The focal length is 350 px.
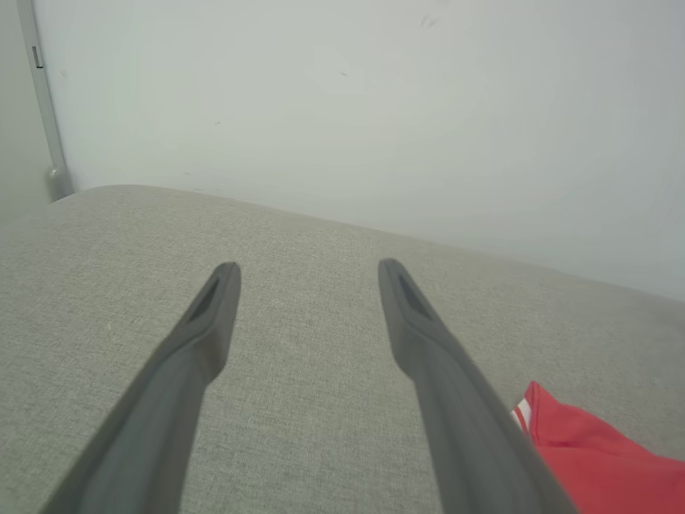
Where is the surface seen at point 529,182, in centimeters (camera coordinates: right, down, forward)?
(31.7, -12.8, 60.4)

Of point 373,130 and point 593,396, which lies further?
point 373,130

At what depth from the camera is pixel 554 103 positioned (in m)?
0.536

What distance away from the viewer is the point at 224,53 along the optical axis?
0.558 m

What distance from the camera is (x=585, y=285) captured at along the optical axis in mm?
442

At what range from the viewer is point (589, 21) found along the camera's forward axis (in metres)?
0.476

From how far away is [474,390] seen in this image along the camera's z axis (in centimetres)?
6.7

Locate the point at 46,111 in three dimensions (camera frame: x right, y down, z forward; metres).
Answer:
(-0.583, -0.286, 0.634)

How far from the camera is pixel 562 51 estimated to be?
499mm

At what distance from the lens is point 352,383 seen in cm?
24.5

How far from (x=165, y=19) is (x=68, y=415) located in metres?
0.613

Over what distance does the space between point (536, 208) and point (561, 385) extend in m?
0.429

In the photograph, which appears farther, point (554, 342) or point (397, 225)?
point (397, 225)

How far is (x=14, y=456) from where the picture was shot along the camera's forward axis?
168 millimetres

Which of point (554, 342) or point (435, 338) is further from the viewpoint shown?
point (554, 342)

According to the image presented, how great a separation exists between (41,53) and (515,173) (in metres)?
0.884

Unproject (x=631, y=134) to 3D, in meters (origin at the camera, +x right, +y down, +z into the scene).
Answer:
(0.449, -0.191, 0.545)

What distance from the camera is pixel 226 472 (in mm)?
184

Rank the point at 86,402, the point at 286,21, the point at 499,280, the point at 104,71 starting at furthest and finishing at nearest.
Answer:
1. the point at 104,71
2. the point at 286,21
3. the point at 499,280
4. the point at 86,402

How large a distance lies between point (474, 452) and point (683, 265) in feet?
2.751

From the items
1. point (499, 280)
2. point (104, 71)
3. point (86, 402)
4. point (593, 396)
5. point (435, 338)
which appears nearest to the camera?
point (435, 338)

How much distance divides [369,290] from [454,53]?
40.7 centimetres

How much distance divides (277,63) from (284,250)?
1.192 ft
